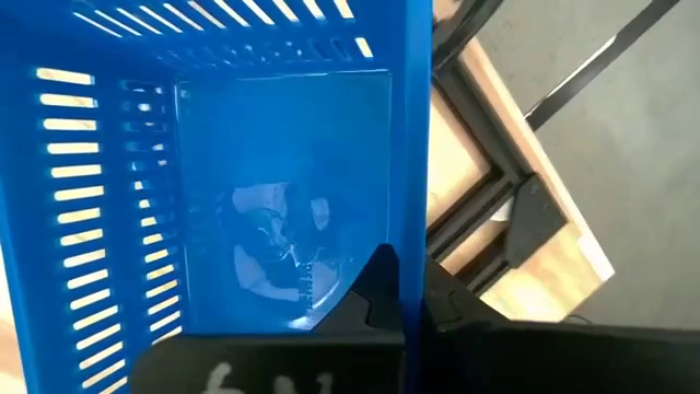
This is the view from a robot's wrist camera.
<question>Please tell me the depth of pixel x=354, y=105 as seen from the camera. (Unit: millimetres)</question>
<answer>184 millimetres.</answer>
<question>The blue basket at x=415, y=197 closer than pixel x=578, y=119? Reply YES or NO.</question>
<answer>YES.</answer>
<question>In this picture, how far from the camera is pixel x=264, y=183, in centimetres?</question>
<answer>20.2 centimetres.</answer>
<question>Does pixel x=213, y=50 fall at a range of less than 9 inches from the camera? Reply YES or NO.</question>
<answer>YES.</answer>
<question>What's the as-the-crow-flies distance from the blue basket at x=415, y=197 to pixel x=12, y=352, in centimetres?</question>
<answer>33.5 centimetres.</answer>
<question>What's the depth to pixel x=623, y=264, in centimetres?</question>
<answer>168.0 centimetres.</answer>
